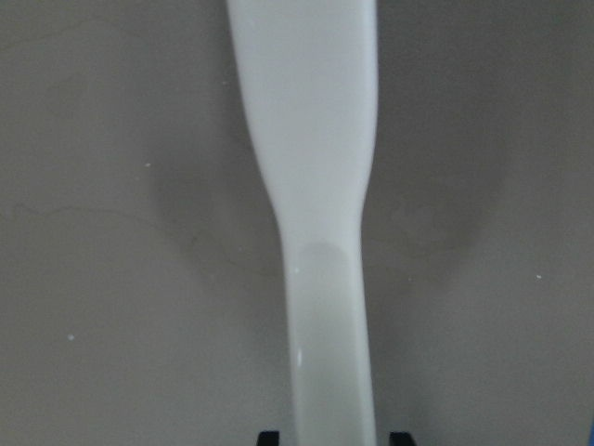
(1) Tell me the distance from the viewpoint to the spot at 429,160. Give it in centimeters.
Solution: 17.2
(2) If you measured from the camera, would the spot at 215,414 or the spot at 521,164 be closer?
Solution: spot at 521,164
(3) How far away from the viewer does the spot at 190,297 sit in centimeters?
Solution: 19.9
